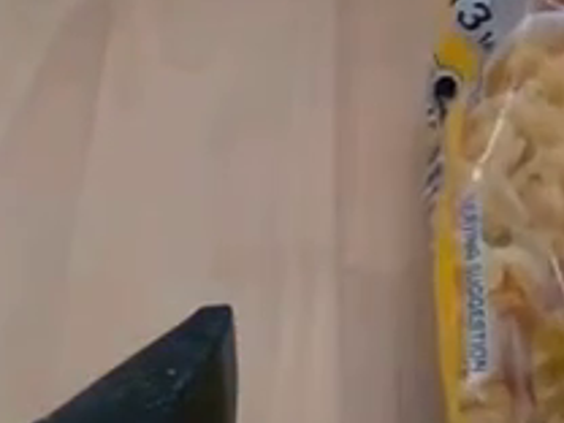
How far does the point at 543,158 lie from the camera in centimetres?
12.0

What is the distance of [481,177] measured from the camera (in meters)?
0.120

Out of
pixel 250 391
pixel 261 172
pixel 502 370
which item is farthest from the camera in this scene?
pixel 261 172

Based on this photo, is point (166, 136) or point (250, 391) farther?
point (166, 136)

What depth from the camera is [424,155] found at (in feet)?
0.511

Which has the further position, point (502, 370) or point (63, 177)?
point (63, 177)

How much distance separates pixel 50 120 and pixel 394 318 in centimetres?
7.3

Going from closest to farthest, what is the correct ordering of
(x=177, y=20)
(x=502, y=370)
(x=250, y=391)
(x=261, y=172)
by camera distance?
1. (x=502, y=370)
2. (x=250, y=391)
3. (x=261, y=172)
4. (x=177, y=20)

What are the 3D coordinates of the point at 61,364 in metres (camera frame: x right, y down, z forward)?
(-0.034, 0.023, 0.138)

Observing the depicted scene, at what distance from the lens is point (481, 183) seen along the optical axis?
0.120m

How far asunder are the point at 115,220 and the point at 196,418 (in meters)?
0.071

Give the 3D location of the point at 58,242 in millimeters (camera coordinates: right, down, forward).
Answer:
(-37, 5, 150)

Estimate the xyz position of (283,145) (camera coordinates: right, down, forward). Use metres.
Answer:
(0.000, -0.012, 0.158)

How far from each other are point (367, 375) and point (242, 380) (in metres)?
0.019

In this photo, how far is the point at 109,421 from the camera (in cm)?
7.6

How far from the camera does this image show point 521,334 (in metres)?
0.109

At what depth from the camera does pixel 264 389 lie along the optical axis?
0.134m

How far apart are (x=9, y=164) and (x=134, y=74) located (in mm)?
28

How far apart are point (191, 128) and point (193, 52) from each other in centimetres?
1.8

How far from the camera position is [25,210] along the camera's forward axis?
0.154 meters

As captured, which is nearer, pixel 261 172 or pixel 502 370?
pixel 502 370

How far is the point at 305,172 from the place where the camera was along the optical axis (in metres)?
0.155

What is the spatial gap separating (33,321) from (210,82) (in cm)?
5.5
